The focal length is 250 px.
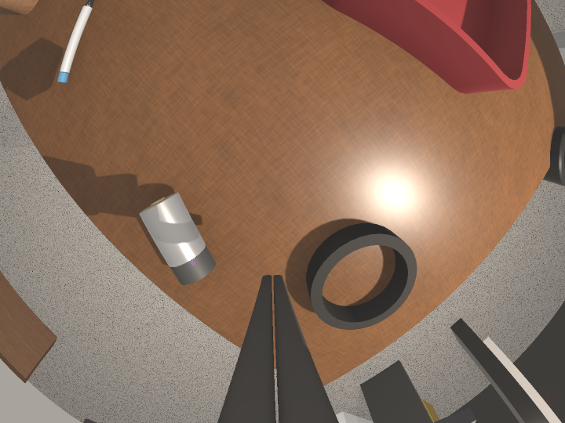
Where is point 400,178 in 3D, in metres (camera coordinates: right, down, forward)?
(0.097, -0.027, 0.185)

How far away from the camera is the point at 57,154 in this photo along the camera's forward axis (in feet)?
0.511

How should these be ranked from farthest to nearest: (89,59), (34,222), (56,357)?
(56,357), (34,222), (89,59)

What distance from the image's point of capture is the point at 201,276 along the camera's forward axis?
164 mm

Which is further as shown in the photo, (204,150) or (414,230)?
(414,230)

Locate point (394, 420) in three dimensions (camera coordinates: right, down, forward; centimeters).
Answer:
(69.9, 130.7, 103.5)

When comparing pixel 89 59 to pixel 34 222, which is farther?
pixel 34 222

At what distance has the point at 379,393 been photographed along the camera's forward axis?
1.276 meters

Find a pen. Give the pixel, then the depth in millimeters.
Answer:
[74, 41], 121 millimeters

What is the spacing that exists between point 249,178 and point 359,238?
9.0cm

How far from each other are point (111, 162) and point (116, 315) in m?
1.439

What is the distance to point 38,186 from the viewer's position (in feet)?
2.889

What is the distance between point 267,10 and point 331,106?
3.55 inches

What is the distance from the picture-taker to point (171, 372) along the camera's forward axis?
1295 mm

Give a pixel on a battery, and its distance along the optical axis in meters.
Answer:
(178,239), 0.155 meters

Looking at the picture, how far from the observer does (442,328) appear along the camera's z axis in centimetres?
134.7

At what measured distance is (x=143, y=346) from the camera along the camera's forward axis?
1214 mm

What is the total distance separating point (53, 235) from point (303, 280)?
1.520 metres

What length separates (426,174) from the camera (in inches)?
7.29
